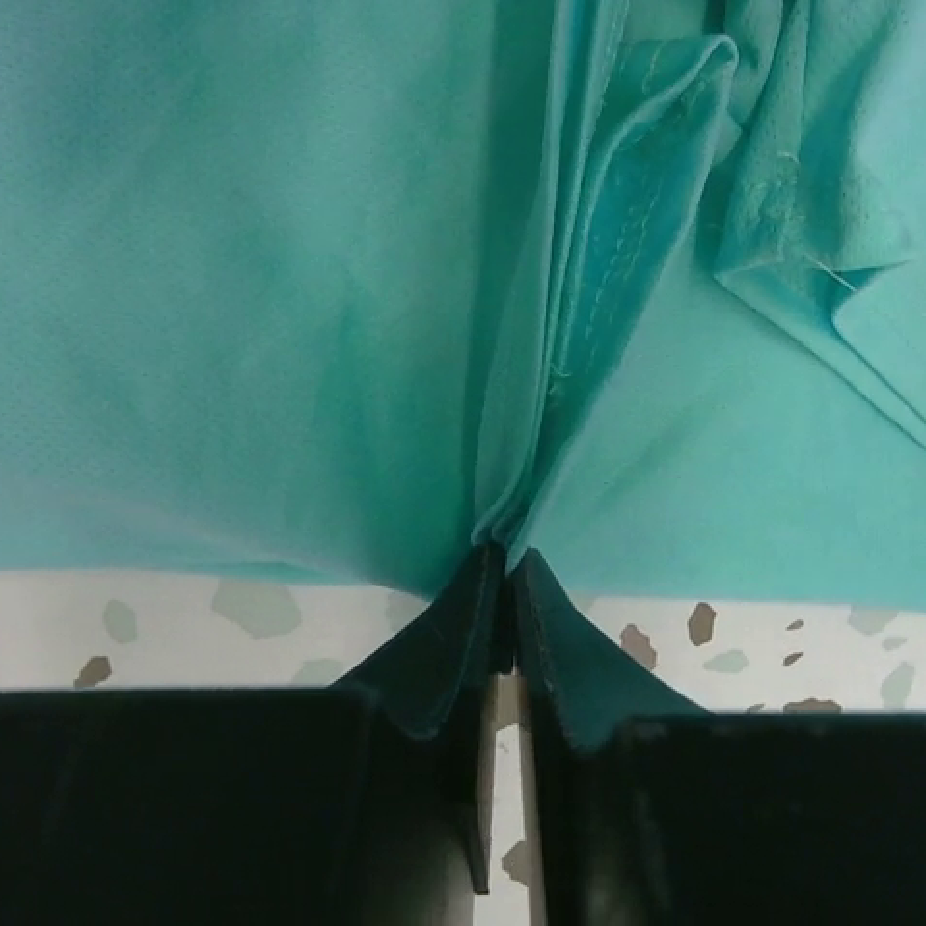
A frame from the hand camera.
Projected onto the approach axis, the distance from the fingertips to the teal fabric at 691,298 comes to 5 cm.
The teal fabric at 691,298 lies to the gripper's right.
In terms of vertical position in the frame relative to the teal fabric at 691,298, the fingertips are further down.
